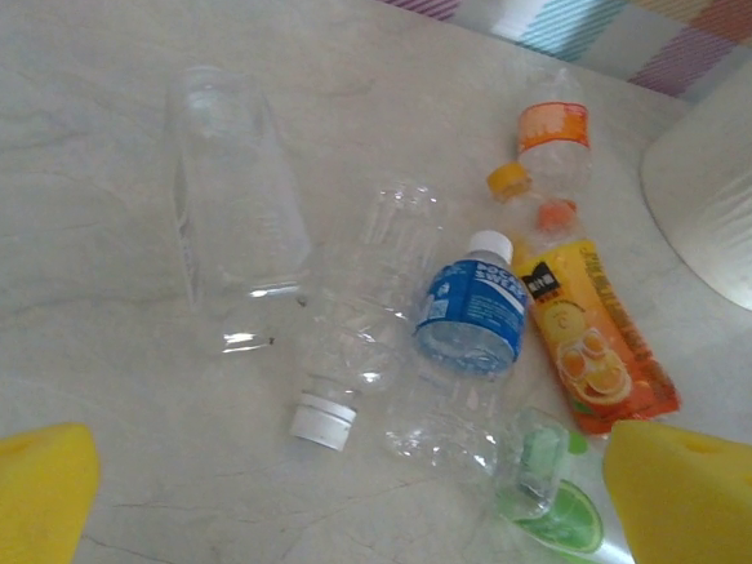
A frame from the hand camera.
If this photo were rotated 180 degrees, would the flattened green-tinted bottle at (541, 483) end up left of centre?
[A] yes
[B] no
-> A
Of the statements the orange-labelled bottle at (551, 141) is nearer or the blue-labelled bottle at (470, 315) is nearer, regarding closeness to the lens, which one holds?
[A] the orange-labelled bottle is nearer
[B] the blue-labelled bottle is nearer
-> B
